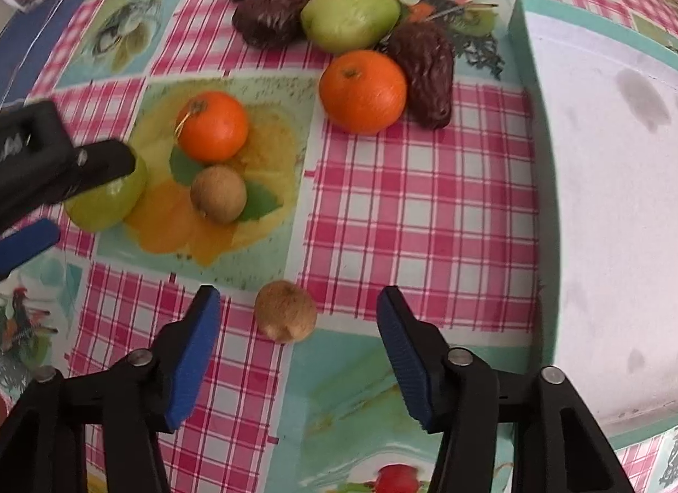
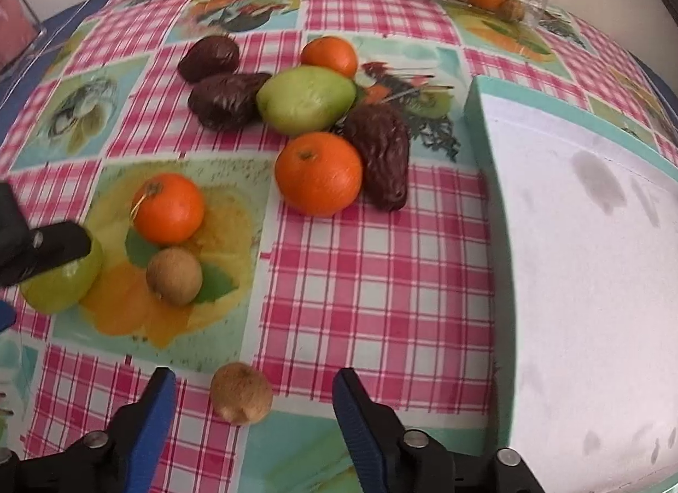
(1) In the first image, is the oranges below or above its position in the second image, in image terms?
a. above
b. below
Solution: a
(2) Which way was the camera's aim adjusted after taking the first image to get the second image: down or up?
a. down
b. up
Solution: b
